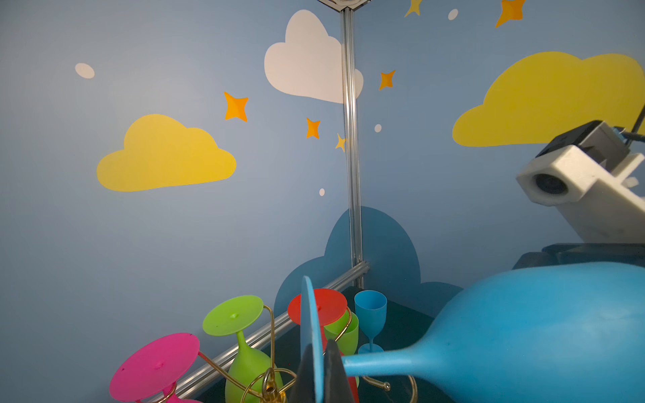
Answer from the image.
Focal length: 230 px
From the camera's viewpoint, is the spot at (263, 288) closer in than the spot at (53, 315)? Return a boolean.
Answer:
False
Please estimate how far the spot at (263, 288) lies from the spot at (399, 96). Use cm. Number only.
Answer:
68
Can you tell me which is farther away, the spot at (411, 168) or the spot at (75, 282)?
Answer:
spot at (411, 168)
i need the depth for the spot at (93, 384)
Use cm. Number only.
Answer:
42
